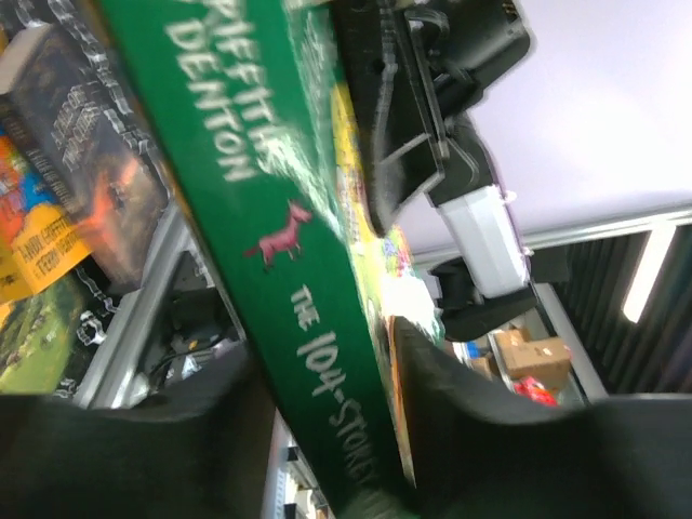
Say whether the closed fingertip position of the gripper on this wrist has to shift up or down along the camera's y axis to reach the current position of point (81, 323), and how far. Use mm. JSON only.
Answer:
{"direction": "down", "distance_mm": 36}

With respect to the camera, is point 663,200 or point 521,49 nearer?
point 521,49

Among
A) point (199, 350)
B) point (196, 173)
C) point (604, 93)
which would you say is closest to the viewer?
point (196, 173)

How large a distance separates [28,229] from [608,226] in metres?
1.074

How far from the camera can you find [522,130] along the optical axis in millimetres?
864

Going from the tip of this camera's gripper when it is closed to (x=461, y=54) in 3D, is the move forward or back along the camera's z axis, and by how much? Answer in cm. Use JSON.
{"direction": "forward", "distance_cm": 12.6}

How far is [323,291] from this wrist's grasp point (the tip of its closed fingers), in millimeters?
76

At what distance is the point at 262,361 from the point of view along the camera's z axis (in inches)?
3.03

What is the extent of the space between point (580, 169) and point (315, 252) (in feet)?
3.288

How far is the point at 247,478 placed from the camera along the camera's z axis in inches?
2.88

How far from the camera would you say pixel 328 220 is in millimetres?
70

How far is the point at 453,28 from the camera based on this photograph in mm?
265

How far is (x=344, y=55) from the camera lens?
204 mm

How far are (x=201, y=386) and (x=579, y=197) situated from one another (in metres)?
1.042

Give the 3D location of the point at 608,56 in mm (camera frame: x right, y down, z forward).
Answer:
(486, -386, 777)

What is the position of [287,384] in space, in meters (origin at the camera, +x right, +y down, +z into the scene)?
(-0.012, 0.023, 0.080)

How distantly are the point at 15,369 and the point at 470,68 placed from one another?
1.151 ft

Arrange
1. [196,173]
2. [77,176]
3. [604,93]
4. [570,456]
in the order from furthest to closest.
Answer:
[604,93]
[77,176]
[196,173]
[570,456]

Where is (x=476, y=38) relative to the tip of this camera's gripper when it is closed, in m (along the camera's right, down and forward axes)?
(0.084, -0.163, 0.118)

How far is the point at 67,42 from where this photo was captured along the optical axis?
43.6 centimetres

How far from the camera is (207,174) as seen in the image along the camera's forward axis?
6.1 centimetres

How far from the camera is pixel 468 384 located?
0.264 ft

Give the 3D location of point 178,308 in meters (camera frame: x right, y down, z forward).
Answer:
(-0.209, 0.056, 0.521)

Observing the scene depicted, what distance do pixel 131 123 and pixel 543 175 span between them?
2.644ft

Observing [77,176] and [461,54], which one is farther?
[77,176]

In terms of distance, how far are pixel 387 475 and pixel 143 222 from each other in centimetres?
45.7

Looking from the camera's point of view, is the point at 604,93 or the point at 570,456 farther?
the point at 604,93
